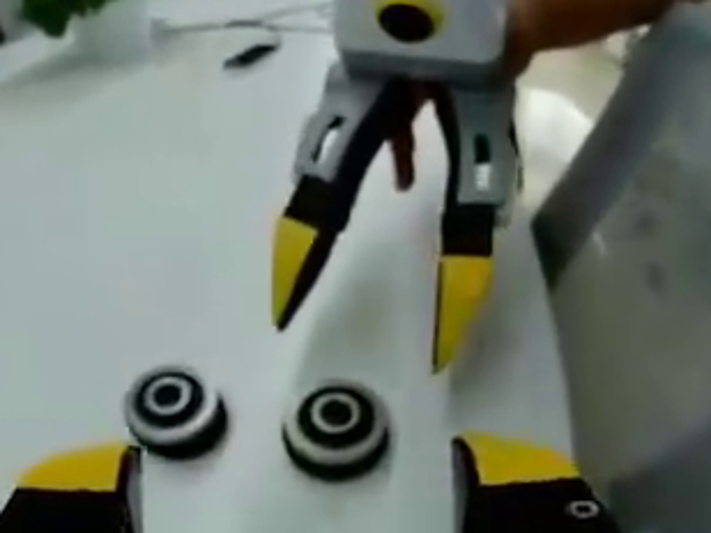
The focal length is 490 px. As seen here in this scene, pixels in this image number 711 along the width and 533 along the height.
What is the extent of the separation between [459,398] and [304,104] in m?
0.380

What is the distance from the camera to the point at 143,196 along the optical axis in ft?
1.164

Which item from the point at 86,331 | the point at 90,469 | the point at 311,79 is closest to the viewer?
the point at 90,469

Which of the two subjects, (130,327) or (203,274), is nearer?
(130,327)

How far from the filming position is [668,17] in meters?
0.238

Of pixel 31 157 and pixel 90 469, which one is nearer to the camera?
pixel 90 469

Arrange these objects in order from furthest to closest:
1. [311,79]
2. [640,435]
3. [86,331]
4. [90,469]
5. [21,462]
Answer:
1. [311,79]
2. [86,331]
3. [640,435]
4. [21,462]
5. [90,469]

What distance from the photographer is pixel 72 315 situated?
250mm

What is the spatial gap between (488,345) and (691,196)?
0.474 ft

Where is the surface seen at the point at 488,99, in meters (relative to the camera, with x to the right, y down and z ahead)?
(0.063, -0.074, 0.209)

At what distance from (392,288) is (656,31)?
24.4cm

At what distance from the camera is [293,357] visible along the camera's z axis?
0.239 m

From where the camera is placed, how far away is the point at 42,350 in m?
0.227

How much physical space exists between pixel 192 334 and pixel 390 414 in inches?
4.37

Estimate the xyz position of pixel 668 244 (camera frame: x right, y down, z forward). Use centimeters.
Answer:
(18.0, -0.8, 23.8)

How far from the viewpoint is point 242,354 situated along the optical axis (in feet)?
0.781

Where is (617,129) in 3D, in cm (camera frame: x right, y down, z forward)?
(17.8, -8.5, 28.4)

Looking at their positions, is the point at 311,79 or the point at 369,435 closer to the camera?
the point at 369,435

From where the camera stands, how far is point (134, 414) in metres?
0.185

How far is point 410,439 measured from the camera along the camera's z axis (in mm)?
204

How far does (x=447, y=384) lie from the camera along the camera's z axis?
0.748ft

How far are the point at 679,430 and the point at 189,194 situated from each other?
35.4 centimetres

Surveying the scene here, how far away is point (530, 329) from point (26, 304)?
11.72 inches
